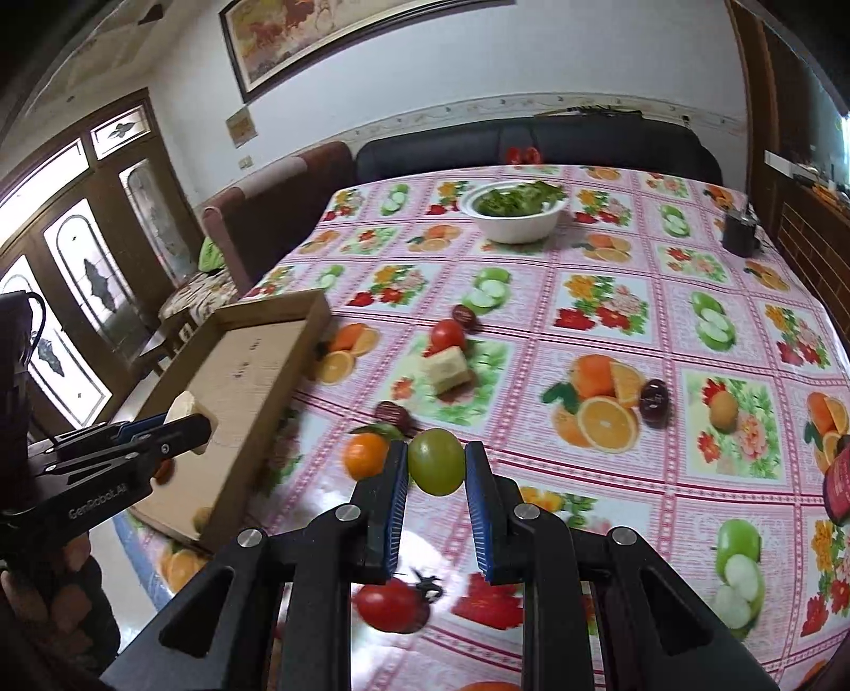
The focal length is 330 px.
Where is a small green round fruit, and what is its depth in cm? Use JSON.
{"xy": [435, 452], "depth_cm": 11.3}
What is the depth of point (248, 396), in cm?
29.7
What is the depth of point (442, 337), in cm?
27.1
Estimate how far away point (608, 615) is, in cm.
4.6
